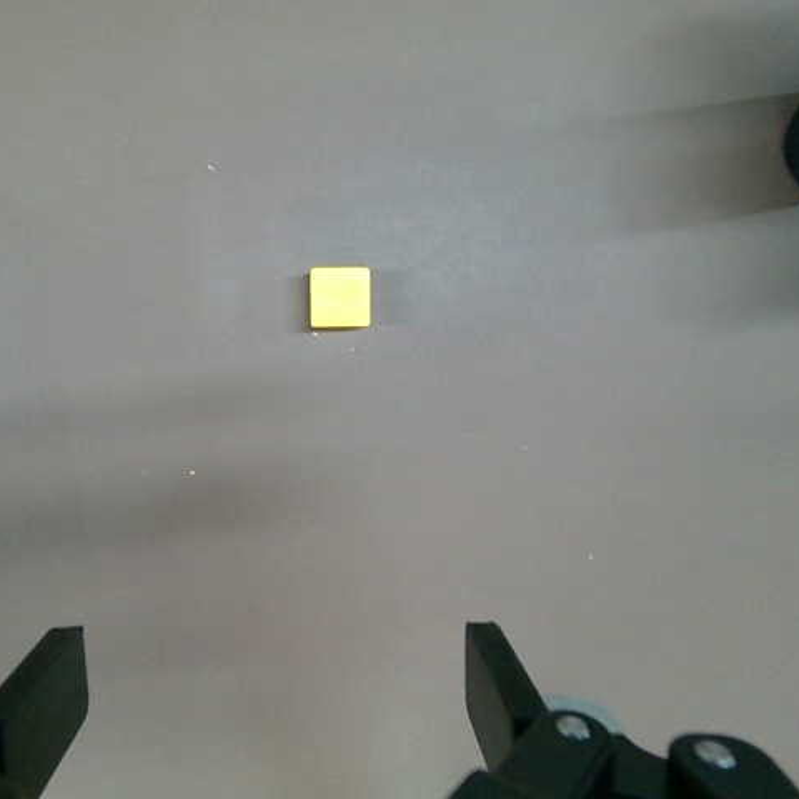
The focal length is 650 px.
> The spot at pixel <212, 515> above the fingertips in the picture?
Yes.
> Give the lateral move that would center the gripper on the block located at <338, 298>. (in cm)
Right: 3.1cm.
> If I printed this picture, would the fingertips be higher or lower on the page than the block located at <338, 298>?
Lower.
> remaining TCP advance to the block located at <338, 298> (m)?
0.390m.
